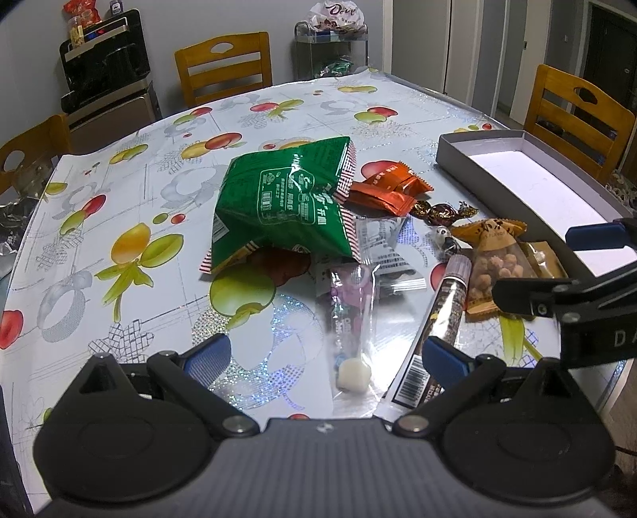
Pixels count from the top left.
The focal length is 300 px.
Length of the straight line joining the point at <539, 299> and the Dove bag @ <337, 24>? Round it. 144 cm.
What's the z-distance of the nut packet @ <494, 259> from the camera? Round it. 20 cm.
Depth-wise, which is further back, the empty grey box @ <529, 183> or the dark stick pack @ <442, 323>? The empty grey box.
What's the as-the-crow-flies distance from the empty grey box @ <529, 183> to the green bag @ <287, 203>? Round it. 33 cm.
Depth reading at the Dove bag @ <337, 24>? Round it. 102 cm.
Depth order question: does the brown foil candy @ <442, 212> come after the fruit-print cloth @ <159, 199> going away from the camera? Reply YES or NO. NO.
hey which is further back, the green bag @ <287, 203> or the point at <330, 75> The point at <330, 75>.
Please compute the straight-line distance between the point at <411, 49> and the fruit-print cloth @ <159, 199>. Round it. 277 cm.
